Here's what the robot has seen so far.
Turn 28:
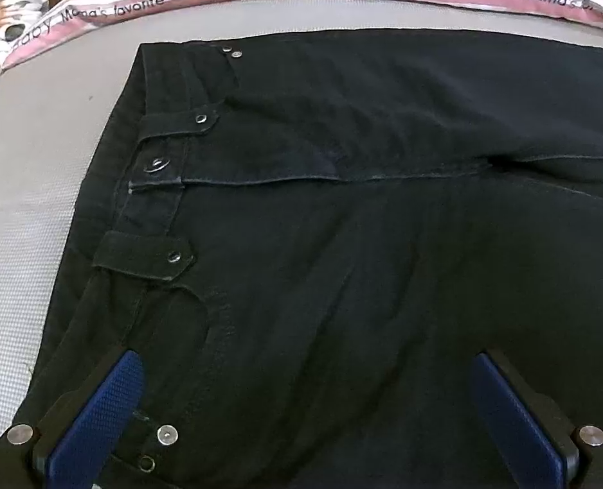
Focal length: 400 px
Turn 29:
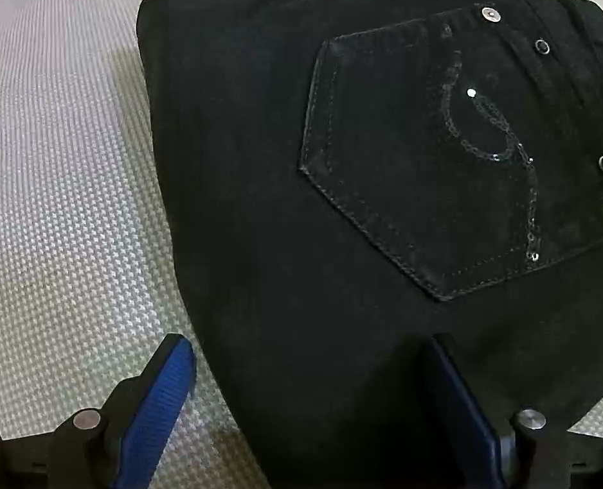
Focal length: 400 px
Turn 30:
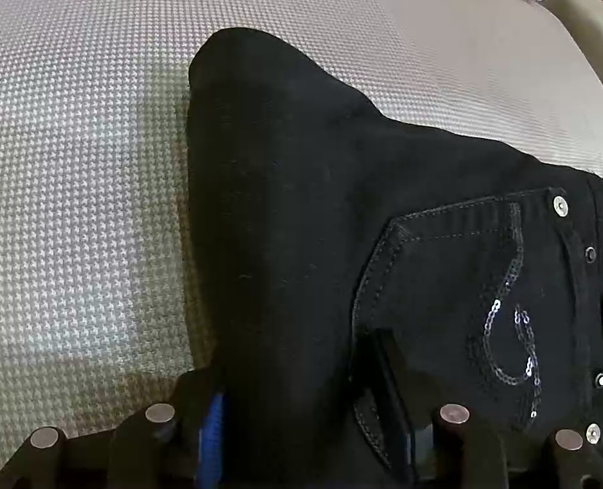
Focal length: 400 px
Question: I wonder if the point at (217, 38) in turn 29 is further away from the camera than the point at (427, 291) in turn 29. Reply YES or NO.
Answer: YES

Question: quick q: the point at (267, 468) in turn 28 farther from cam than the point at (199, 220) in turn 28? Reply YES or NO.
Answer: NO

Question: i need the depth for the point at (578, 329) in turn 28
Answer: 17.2 cm

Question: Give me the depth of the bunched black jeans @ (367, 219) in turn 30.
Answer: 12.7 cm

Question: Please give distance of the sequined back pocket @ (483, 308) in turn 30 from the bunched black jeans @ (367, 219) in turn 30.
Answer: 5.7 cm

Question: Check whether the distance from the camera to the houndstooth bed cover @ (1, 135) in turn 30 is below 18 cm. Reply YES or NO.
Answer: YES

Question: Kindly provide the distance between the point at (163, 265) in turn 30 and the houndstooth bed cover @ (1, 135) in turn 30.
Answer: 8.3 cm

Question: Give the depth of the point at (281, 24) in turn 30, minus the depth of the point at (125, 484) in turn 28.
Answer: 3.8 cm

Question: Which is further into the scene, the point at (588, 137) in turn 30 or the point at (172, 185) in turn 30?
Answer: The point at (588, 137) in turn 30

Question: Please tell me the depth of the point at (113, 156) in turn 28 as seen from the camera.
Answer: 25.9 cm

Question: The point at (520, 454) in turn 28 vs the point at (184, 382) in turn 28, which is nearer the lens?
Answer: The point at (520, 454) in turn 28

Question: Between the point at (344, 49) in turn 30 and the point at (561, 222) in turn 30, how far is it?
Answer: 14.2 cm

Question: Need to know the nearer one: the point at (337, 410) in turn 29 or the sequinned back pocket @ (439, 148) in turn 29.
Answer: The point at (337, 410) in turn 29

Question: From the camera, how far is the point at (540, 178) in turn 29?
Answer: 13.2 cm

